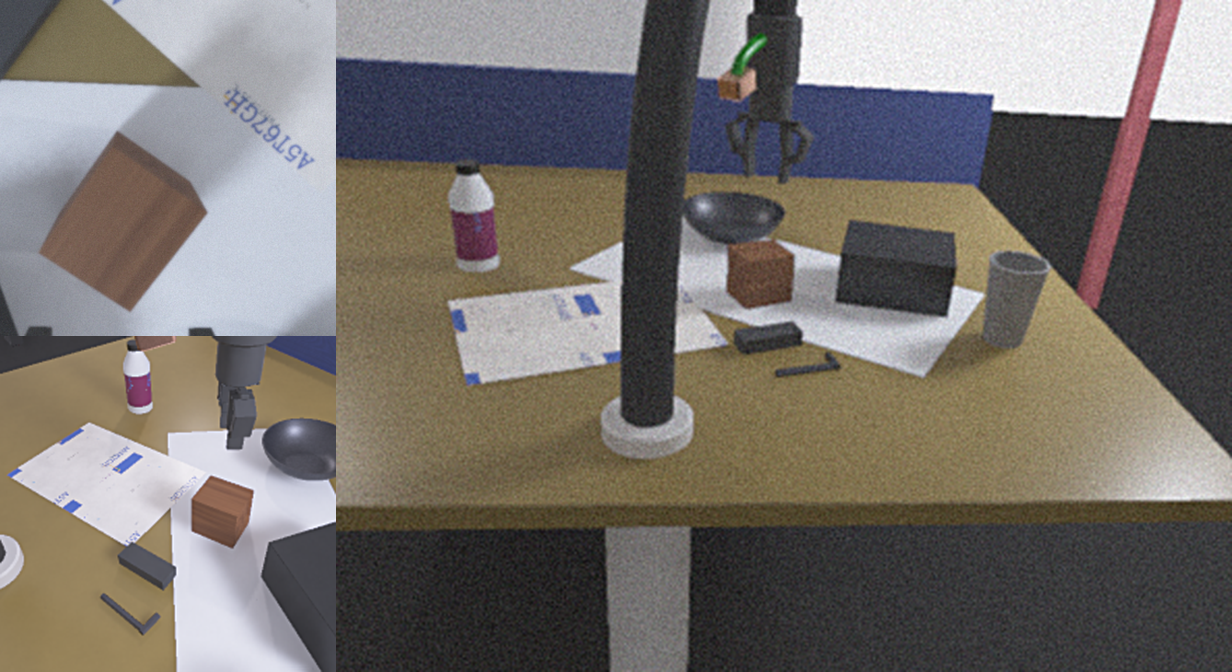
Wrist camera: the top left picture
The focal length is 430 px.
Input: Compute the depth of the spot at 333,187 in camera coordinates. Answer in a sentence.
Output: The camera is 0.300m from the spot at 333,187.
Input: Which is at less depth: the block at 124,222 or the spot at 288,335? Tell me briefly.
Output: Should be the block at 124,222.
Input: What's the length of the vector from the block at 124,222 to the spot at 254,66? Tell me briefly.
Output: Approximately 0.133m.
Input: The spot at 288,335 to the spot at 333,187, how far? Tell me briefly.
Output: Approximately 0.112m.
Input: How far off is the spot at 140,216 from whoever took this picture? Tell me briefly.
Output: 0.222m from the camera.
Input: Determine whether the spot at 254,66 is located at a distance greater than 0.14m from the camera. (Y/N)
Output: Y
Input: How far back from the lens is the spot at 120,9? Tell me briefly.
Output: About 0.264m from the camera.
